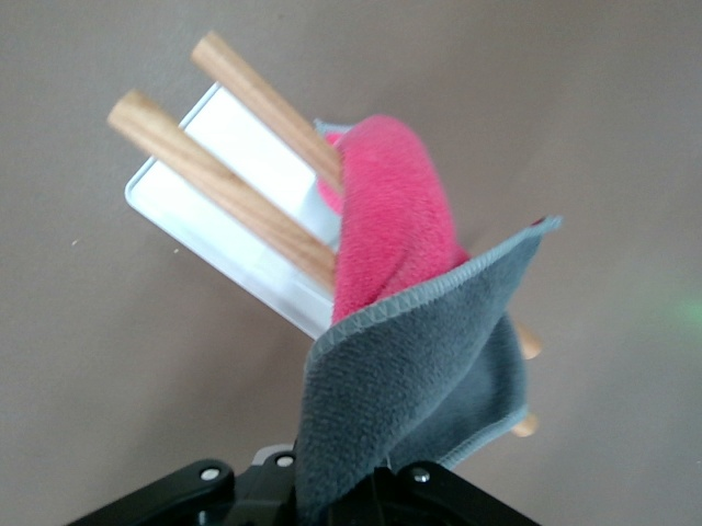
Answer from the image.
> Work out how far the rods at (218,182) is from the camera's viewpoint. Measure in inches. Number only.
5.9
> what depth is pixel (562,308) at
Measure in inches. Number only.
15.2
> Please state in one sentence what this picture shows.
The picture shows pink and grey cloth draped over two wooden rods and a pale tray-like object, with black gripper parts at the bottom edge.
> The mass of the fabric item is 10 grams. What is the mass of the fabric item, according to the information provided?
The mass of the fabric item is 10 grams.
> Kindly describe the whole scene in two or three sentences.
A pale, rounded-corner tray-like object lies on a plain brownish surface, with two light wooden rods extending across it. Soft fabric, pink in one part and grey in another, covers the middle of the rods. Black mechanical parts with metal fasteners are visible along the bottom edge of the view.
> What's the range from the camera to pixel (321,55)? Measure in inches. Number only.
11.2
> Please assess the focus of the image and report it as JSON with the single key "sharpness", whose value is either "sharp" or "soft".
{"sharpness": "soft"}
